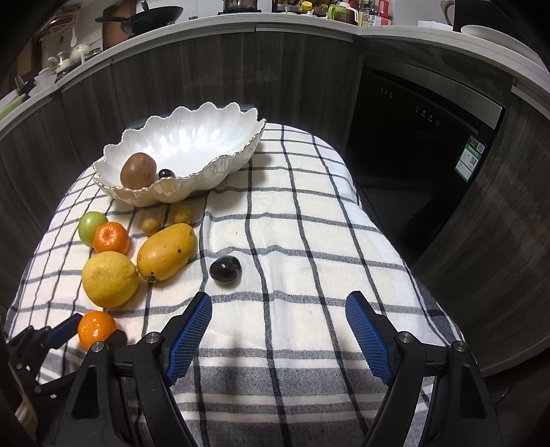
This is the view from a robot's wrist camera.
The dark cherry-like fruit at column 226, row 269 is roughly 2.9 centimetres across.
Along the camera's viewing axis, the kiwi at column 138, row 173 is 24.2 centimetres out.
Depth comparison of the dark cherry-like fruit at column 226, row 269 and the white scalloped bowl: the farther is the white scalloped bowl.
